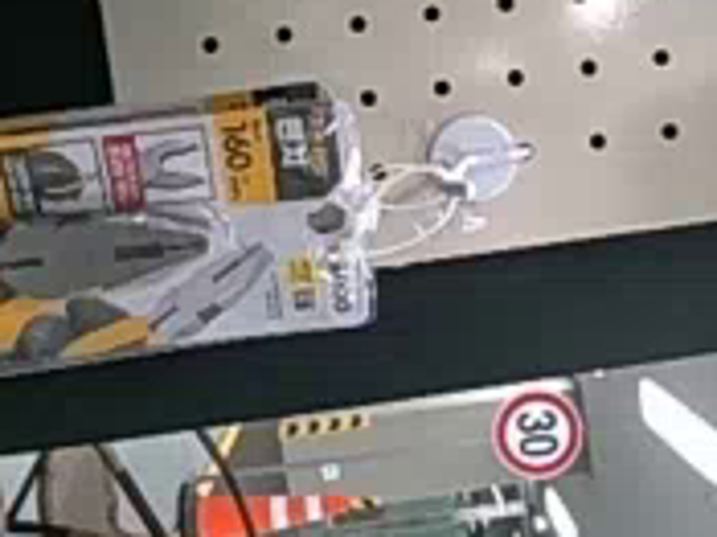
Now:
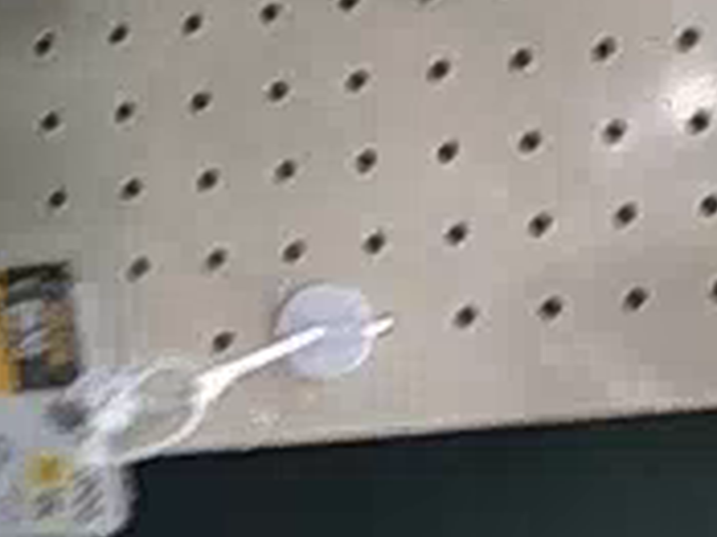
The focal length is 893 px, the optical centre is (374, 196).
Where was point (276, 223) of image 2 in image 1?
[425, 62]
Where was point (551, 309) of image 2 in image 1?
[669, 132]
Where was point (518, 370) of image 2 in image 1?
[642, 187]
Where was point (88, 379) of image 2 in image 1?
[343, 186]
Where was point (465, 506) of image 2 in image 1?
[578, 312]
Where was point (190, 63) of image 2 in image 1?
out of view
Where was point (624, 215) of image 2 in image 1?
out of view
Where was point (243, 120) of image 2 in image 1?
out of view
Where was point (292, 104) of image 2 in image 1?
out of view
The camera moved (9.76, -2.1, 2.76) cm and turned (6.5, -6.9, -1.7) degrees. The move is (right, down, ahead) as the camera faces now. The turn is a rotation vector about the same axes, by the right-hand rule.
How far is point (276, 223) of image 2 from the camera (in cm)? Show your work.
Same point in image 1: (425, 62)
Lens distortion: small
With the camera's turn undone = (425, 62) rotated by (-6.5, 6.9, 1.7) degrees = (536, 166)
Shift in x = 536 − 276 = 260 px
Pixels from centre = 536 − 374 = 162 px
Depth = (focal length × move right − pixels from centre × move ahead) / shift = (893 × 9.76 − 162 × 2.76) / 260 = (8715.68 − 447.12) / 260 = 8268.56 / 260 = 31.8 cm
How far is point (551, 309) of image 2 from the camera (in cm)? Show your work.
Same point in image 1: (669, 132)
Lens distortion: small
With the camera's turn undone = (669, 132) rotated by (-6.5, 6.9, 1.7) degrees = (794, 244)
Shift in x = 794 − 551 = 243 px
Pixels from centre = 794 − 374 = 420 px
Depth = (focal length × move right − pixels from centre × move ahead) / shift = (893 × 9.76 − 420 × 2.76) / 243 = (8715.68 − 1159.2) / 243 = 7556.48 / 243 = 31.1 cm
